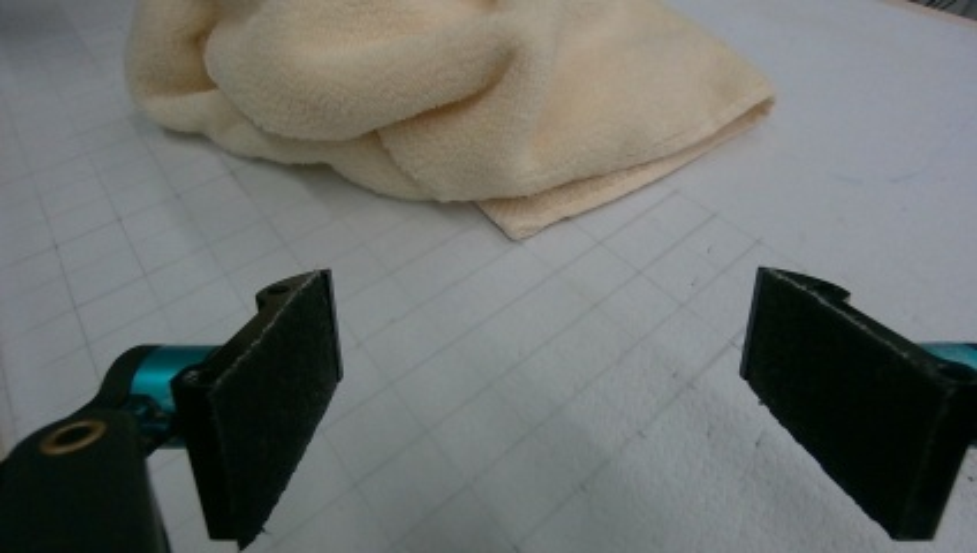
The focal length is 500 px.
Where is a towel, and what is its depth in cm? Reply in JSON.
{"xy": [450, 93], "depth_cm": 17.6}
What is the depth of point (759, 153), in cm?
22.5
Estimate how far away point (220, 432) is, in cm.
6.3
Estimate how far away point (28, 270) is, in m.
0.187
